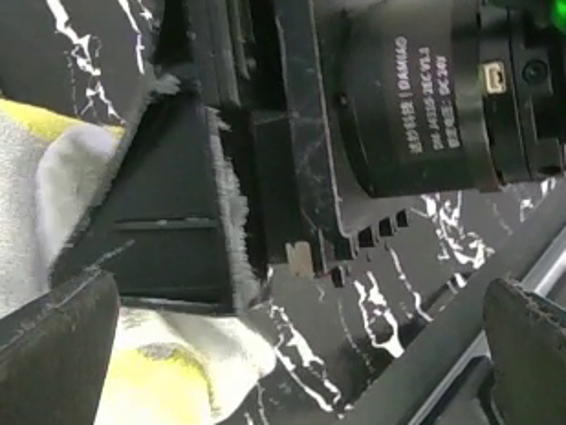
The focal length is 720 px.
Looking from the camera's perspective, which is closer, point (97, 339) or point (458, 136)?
point (97, 339)

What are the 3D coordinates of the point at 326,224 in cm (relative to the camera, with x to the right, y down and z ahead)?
(1.1, 0.3, 18.0)

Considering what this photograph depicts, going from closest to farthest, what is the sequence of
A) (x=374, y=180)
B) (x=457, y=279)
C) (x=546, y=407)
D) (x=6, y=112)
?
1. (x=546, y=407)
2. (x=374, y=180)
3. (x=6, y=112)
4. (x=457, y=279)

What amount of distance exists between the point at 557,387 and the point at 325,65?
0.099 meters

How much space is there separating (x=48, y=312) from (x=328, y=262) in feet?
0.270

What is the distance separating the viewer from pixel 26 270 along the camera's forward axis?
25.8cm

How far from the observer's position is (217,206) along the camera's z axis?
17.6 centimetres

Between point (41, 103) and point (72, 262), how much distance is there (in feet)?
0.311

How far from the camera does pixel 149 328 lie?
0.245 metres

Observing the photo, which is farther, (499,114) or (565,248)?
(565,248)

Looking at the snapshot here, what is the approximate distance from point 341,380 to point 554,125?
0.698ft

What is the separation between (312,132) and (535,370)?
0.266 feet

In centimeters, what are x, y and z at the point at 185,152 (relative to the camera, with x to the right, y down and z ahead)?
(-2.6, -1.6, 19.3)

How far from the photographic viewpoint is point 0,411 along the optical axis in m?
0.098

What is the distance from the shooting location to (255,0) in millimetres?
182

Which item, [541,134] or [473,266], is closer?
[541,134]

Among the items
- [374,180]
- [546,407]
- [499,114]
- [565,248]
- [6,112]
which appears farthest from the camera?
[565,248]

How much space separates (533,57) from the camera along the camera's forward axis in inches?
6.47

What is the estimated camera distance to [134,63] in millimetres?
323

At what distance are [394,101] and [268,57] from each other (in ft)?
0.115

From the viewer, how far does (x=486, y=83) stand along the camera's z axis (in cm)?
16.9

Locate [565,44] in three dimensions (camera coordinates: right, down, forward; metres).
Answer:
(0.064, -0.038, 0.159)

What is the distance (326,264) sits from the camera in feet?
0.601
